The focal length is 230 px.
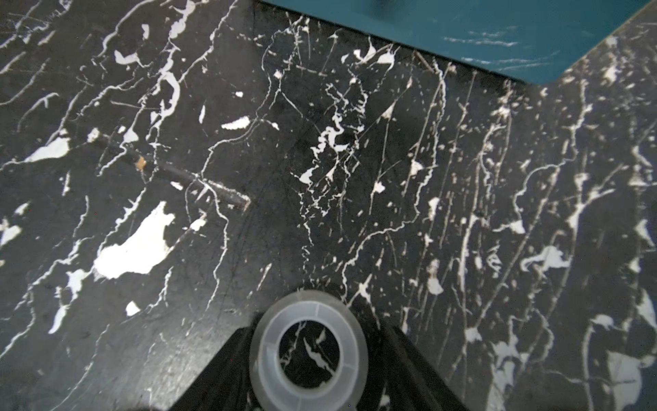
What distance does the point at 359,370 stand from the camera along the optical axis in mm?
94

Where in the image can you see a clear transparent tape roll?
[308,355]

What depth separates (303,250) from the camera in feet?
0.344

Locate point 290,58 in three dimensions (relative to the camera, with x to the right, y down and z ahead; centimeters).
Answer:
(-1.6, -7.9, 12.9)

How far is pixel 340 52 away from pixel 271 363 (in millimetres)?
148

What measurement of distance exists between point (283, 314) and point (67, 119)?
148 mm

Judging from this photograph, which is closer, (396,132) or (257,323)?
(257,323)

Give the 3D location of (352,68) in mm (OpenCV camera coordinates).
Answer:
(19, -72, 127)

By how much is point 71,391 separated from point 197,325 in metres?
0.054

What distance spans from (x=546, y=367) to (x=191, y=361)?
0.146 meters

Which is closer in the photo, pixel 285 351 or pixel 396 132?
pixel 285 351

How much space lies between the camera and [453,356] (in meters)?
0.095

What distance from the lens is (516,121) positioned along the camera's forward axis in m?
0.120

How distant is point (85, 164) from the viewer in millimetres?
115

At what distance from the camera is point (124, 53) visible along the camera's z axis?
0.131m

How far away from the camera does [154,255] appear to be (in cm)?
10.5

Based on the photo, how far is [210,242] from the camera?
0.106m
